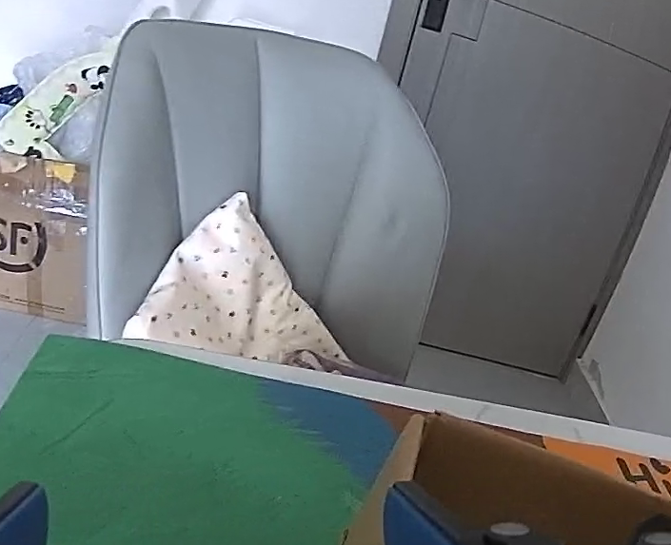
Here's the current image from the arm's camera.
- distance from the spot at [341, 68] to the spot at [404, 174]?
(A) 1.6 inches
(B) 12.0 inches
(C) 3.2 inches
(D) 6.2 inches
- (D) 6.2 inches
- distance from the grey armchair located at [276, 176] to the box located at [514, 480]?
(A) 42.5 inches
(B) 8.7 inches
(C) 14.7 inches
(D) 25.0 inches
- (D) 25.0 inches
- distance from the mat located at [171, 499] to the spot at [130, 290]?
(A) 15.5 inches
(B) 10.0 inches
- (A) 15.5 inches
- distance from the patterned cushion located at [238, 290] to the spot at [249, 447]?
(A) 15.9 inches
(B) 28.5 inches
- (A) 15.9 inches
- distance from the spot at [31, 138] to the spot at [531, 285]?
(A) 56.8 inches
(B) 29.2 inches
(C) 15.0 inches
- (A) 56.8 inches
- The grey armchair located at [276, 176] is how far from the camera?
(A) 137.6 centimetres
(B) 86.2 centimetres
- (B) 86.2 centimetres
